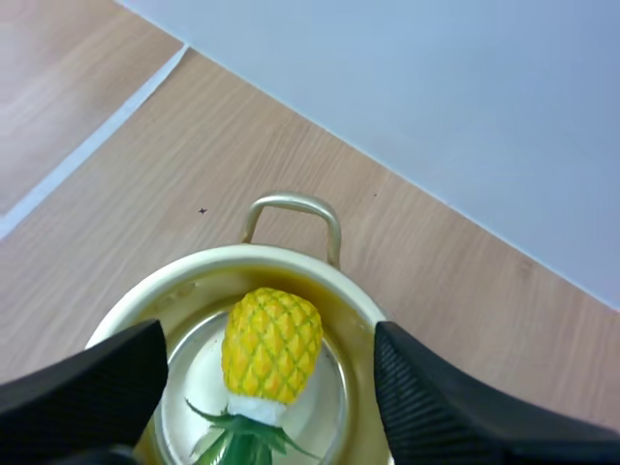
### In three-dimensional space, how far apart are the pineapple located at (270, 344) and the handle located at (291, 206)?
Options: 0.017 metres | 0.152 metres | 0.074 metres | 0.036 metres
0.074 metres

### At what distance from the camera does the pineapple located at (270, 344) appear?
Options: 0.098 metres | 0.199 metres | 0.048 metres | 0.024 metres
0.199 metres

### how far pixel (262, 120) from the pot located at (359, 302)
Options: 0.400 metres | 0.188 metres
0.188 metres

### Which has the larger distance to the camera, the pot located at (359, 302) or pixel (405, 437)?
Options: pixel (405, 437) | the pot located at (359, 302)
the pot located at (359, 302)

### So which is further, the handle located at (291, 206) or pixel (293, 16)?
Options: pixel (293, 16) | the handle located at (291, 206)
pixel (293, 16)

